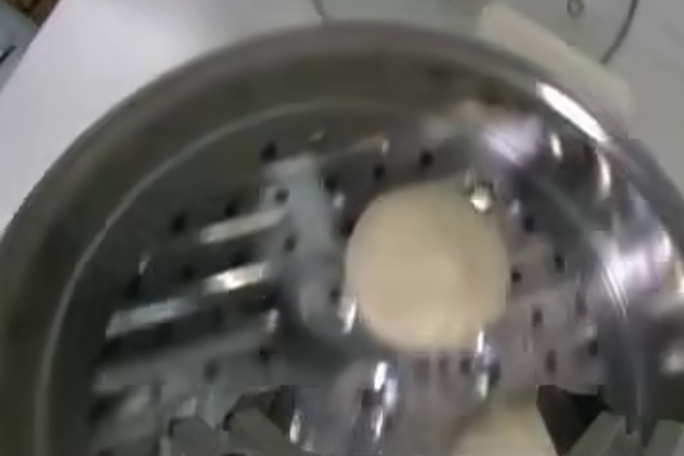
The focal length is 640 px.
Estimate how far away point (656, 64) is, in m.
0.53
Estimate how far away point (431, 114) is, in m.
0.30
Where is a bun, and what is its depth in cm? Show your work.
Location: (423, 270)
Edges: (427, 183), (427, 351)
Apparent size = 351 - 183 = 168 px
Actual size ~ 7.3 cm
Distance = focal length * actual size / apparent size = 640 * 7.3 / 168 = 27.8 cm
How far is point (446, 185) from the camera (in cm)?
31.5
